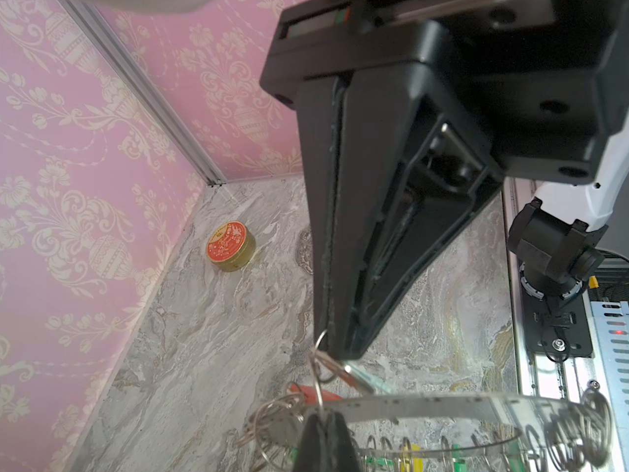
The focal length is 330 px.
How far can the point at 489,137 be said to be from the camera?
100 mm

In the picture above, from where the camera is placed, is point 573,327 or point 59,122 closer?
point 573,327

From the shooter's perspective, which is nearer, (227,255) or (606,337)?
(606,337)

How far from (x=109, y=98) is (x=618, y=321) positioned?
0.941 m

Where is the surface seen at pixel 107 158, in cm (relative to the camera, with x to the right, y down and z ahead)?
(-42.6, -14.9, 70.7)

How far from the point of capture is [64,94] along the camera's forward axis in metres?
0.639

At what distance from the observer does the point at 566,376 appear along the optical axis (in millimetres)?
391

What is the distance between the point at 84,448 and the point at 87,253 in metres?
0.330

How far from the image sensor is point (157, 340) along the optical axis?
68.3 cm

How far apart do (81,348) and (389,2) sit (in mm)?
775

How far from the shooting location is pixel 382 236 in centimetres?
9.4

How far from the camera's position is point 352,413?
0.096 meters

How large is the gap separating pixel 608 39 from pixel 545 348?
44.8cm

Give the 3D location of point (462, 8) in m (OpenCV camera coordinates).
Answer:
(0.034, -0.049, 0.076)

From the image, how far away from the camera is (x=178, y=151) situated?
0.872 meters

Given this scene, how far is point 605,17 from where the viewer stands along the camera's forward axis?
0.064 metres

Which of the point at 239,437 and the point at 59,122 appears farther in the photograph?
the point at 59,122
